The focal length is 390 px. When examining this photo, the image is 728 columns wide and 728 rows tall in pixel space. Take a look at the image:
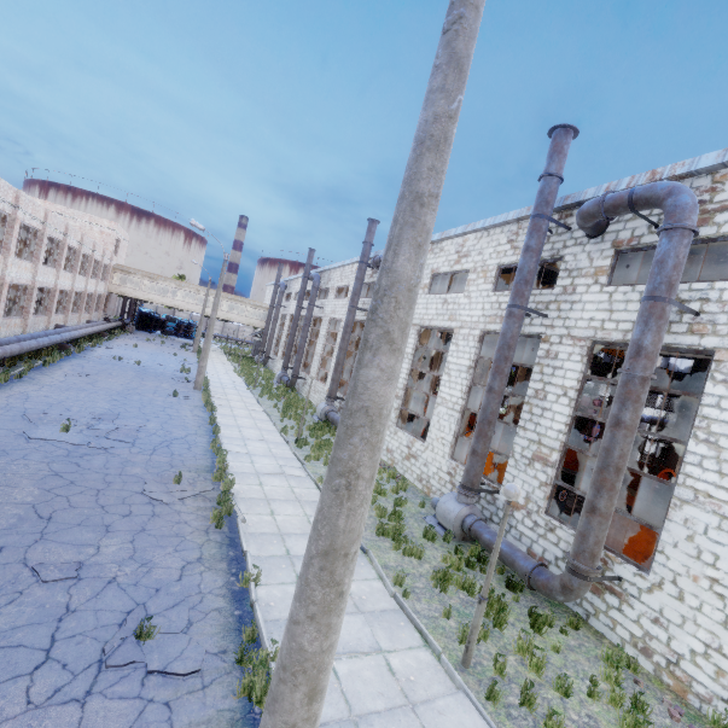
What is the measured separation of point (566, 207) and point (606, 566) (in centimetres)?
1030

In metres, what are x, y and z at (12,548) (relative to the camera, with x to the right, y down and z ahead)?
(-6.57, 3.46, 7.19)

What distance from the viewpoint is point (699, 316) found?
28.0 feet

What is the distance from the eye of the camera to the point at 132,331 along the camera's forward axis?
163 ft

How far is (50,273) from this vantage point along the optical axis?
27.7 meters

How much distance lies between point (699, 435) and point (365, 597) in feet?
25.9

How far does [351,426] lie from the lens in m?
2.91

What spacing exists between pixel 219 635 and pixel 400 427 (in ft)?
43.3

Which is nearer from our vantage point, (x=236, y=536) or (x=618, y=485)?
(x=618, y=485)

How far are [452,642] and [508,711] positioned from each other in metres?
1.44

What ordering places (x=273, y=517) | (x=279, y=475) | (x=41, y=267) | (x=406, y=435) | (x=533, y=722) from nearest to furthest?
(x=533, y=722) < (x=273, y=517) < (x=279, y=475) < (x=406, y=435) < (x=41, y=267)

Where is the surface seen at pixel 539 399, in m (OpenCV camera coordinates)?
(5.39, 1.09, 11.83)

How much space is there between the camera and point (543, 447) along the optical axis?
1134cm

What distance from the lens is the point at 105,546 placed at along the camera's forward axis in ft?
25.8

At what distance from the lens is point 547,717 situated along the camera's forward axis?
19.7 ft

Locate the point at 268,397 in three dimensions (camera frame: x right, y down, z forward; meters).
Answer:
(-6.76, 2.43, 27.44)

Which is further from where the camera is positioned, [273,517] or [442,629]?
[273,517]

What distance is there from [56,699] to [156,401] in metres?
16.8

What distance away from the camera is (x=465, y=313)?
15869 millimetres

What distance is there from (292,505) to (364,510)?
9.61 m

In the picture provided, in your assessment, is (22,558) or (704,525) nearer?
(22,558)

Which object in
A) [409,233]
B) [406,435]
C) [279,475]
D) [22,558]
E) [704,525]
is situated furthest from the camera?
[406,435]

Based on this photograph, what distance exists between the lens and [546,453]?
1122cm
